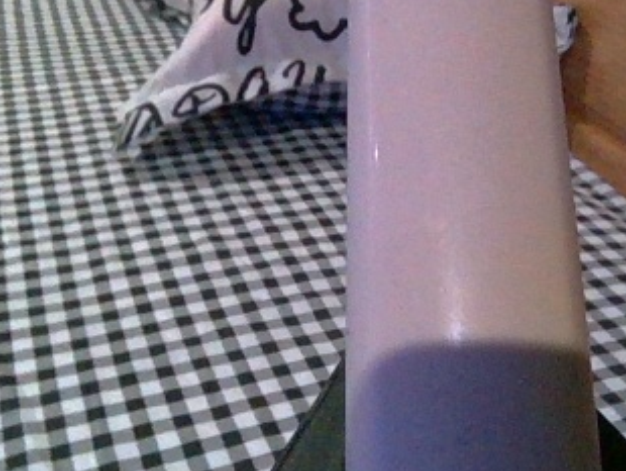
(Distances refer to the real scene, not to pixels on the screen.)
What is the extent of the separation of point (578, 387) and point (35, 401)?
17.92 inches

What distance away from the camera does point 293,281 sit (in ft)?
1.911

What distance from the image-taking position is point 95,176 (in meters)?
0.712

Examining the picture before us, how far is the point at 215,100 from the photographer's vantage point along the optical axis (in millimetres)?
714

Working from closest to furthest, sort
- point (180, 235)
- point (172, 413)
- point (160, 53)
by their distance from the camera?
point (172, 413) < point (180, 235) < point (160, 53)

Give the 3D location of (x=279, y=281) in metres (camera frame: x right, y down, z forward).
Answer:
(-0.023, 0.033, 0.582)

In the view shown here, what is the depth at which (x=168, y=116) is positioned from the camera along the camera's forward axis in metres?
0.700

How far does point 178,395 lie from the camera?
1.594 feet

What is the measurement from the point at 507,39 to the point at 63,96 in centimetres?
84.0

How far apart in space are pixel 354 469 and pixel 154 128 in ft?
2.127

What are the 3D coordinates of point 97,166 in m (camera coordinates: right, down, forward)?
(-0.191, -0.062, 0.731)

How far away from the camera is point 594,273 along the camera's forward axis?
0.614 meters

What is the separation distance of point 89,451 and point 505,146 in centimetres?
41.5

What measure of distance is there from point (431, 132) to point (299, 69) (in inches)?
27.22

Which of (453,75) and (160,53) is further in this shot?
(160,53)

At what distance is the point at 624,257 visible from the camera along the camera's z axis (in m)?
0.632

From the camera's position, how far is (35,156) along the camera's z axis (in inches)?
29.28

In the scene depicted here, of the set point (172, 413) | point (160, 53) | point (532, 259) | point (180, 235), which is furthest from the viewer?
point (160, 53)

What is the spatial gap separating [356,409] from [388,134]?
1.11 inches

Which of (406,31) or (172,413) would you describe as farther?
(172,413)

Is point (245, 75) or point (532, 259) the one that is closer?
point (532, 259)

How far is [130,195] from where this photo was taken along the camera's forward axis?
68.4cm

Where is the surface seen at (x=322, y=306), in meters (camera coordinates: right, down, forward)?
(0.007, 0.048, 0.561)
